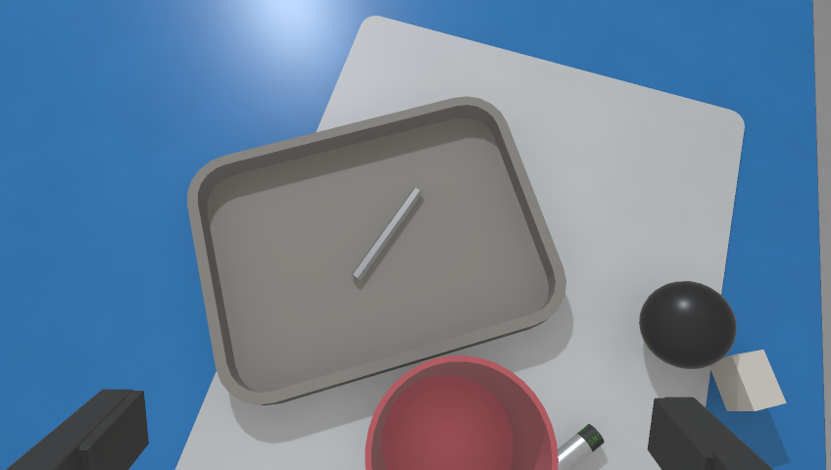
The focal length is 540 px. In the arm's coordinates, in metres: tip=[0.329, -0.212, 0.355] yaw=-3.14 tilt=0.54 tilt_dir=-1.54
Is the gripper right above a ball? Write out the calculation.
Ball: at (688, 325)
Where the gripper would land: (407, 414)
Gap right in the picture ≈ 0.170 m
Gap up in the picture ≈ 0.053 m
Picture right, in the arm's axes = (cos(yaw), sin(yaw)) = (cos(-3.14), sin(-3.14)) = (-1.000, -0.002)
Picture up, in the arm's axes = (-sin(yaw), cos(yaw)) = (0.002, -1.000)
Move = gap right × picture right + gap up × picture up = 0.170 × (-1.000, -0.002) + 0.053 × (0.002, -1.000) = (-0.170, -0.053) m
Target = tip + move = (0.329, -0.212) + (-0.170, -0.053) = (0.159, -0.265) m
Distance to move = √((-0.170)² + (-0.053)²) = 0.178 m
Lined up (within 0.02 m)? 0.178 ≥ 0.02, so no
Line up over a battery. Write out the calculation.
Battery: at (579, 447)
Where the gripper would land: (407, 414)
Gap right in the picture ≈ 0.110 m
Gap up in the picture ≈ -0.019 m
Picture right, in the arm's axes = (cos(yaw), sin(yaw)) = (cos(-3.14), sin(-3.14)) = (-1.000, -0.002)
Picture up, in the arm's axes = (-sin(yaw), cos(yaw)) = (0.002, -1.000)
Move = gap right × picture right + gap up × picture up = 0.110 × (-1.000, -0.002) + (-0.019) × (0.002, -1.000) = (-0.110, 0.019) m
Target = tip + move = (0.329, -0.212) + (-0.110, 0.019) = (0.219, -0.193) m
Distance to move = √((-0.110)² + 0.019²) = 0.112 m
Already lined up (within 0.02 m)? 0.112 ≥ 0.02, so no
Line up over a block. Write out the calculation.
Block: at (747, 382)
Where the gripper would land: (407, 414)
Gap right in the picture ≈ 0.214 m
Gap up in the picture ≈ 0.022 m
Picture right, in the arm's axes = (cos(yaw), sin(yaw)) = (cos(-3.14), sin(-3.14)) = (-1.000, -0.002)
Picture up, in the arm's axes = (-sin(yaw), cos(yaw)) = (0.002, -1.000)
Move = gap right × picture right + gap up × picture up = 0.214 × (-1.000, -0.002) + 0.022 × (0.002, -1.000) = (-0.214, -0.022) m
Target = tip + move = (0.329, -0.212) + (-0.214, -0.022) = (0.115, -0.234) m
Distance to move = √((-0.214)² + (-0.022)²) = 0.215 m
Already lined up (within 0.02 m)? 0.215 ≥ 0.02, so no
